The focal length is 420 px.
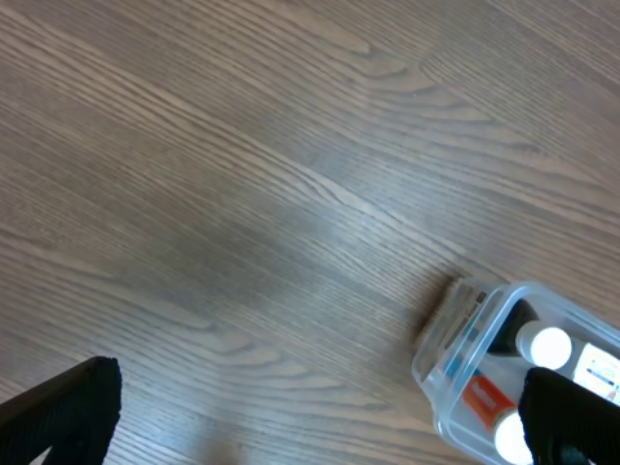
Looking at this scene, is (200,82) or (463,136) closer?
(200,82)

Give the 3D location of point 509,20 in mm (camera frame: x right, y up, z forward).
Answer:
(183, 195, 379)

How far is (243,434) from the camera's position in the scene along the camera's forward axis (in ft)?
1.25

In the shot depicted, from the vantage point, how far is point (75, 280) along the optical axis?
0.36 meters

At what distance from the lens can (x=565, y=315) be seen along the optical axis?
1.300 feet

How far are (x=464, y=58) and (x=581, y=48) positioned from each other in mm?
118

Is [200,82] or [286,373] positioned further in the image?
[286,373]

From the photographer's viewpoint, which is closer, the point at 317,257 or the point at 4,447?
the point at 4,447

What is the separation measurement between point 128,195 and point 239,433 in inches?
9.20

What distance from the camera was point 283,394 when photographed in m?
0.38

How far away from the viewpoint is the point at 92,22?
347 millimetres

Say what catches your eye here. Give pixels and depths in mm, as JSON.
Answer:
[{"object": "container", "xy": [472, 337], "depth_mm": 318}]

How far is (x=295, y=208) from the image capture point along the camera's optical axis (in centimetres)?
37.3

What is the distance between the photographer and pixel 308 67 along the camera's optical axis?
0.36 meters

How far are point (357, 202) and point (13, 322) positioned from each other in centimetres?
31.1

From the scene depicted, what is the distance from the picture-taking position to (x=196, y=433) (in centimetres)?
37.9

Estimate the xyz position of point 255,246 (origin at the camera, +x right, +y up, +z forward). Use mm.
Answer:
(-48, -12, 372)

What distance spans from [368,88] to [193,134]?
0.520 feet
